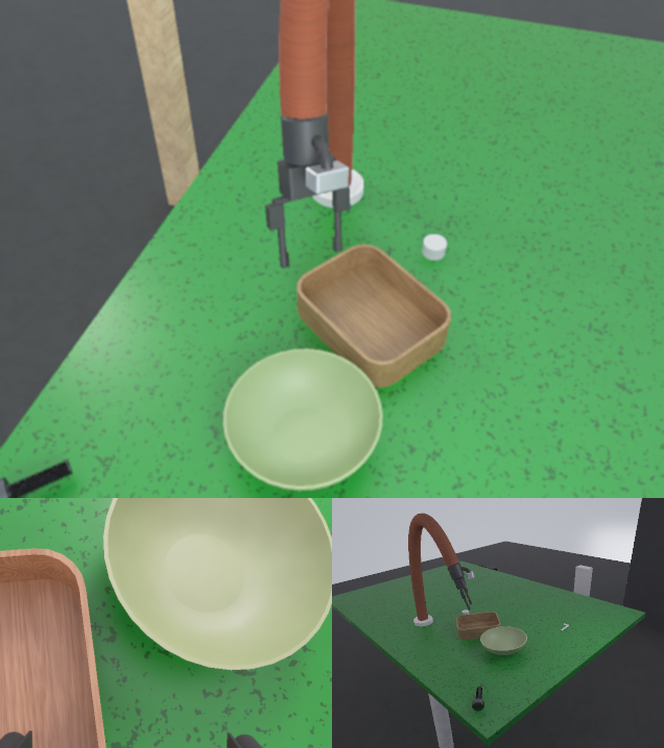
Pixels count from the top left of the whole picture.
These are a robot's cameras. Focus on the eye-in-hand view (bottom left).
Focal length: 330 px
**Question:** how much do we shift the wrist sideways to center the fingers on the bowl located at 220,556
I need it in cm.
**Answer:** 8.2 to the right

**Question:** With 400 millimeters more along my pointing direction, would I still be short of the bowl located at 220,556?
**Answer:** No

